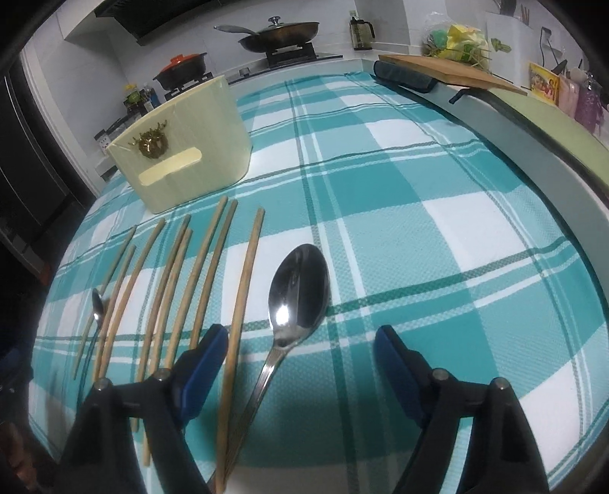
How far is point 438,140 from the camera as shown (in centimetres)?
23.2

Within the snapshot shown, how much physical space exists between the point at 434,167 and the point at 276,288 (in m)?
0.205

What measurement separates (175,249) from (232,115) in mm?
180

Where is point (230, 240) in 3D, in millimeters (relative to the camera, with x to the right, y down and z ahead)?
(-65, -21, 208)

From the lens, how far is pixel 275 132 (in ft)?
1.076

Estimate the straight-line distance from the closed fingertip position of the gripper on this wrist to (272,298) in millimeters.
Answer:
26

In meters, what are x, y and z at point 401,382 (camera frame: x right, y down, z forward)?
(0.041, 0.048, 0.079)

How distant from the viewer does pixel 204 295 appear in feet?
0.574

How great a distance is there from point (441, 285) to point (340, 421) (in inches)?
4.22

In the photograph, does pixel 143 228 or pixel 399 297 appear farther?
pixel 143 228

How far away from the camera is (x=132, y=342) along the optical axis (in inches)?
6.50

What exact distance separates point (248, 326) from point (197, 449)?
0.098 metres

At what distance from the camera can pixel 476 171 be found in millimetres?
188

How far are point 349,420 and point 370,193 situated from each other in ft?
0.594

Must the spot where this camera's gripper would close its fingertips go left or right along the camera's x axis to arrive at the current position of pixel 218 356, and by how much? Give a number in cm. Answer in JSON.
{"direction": "left", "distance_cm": 4.0}

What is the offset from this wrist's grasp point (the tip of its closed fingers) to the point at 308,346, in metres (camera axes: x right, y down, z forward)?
(0.004, 0.015, 0.008)

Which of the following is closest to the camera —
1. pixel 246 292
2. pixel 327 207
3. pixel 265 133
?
pixel 246 292

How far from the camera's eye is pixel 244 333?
0.498 feet

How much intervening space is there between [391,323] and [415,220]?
3.53 inches

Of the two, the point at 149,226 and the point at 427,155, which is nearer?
the point at 427,155

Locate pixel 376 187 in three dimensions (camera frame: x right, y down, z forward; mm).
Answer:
(71, -71, 204)

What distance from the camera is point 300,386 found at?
12.4cm

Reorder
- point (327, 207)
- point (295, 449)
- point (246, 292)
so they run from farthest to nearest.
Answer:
point (327, 207), point (246, 292), point (295, 449)

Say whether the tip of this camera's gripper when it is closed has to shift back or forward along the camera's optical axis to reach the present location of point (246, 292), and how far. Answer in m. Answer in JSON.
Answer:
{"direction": "forward", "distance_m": 0.041}

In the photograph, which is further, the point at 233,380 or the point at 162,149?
the point at 162,149

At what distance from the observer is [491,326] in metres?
0.109

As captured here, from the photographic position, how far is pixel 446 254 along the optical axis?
0.484 ft
